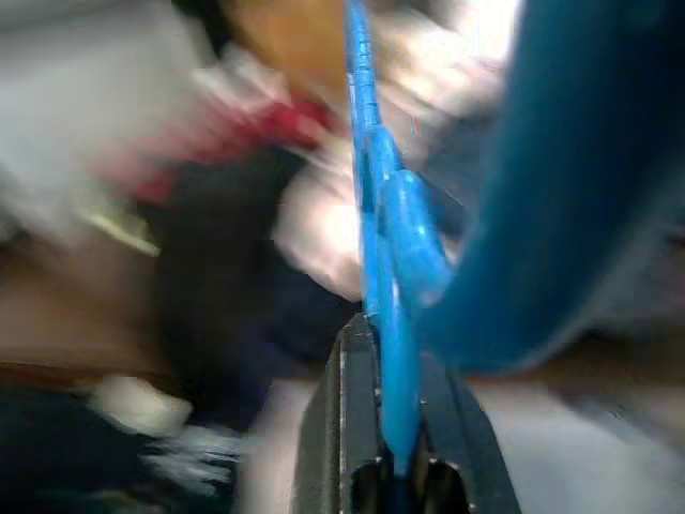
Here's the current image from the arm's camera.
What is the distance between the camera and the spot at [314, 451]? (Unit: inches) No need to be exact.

3 inches.

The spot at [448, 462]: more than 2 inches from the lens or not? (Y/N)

Y.

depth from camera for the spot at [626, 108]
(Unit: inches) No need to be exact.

1 inch.

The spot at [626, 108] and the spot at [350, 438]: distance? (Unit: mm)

57 millimeters.

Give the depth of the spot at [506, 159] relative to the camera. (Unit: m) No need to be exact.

0.04 meters.

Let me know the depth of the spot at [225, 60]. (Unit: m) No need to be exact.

0.88 meters.

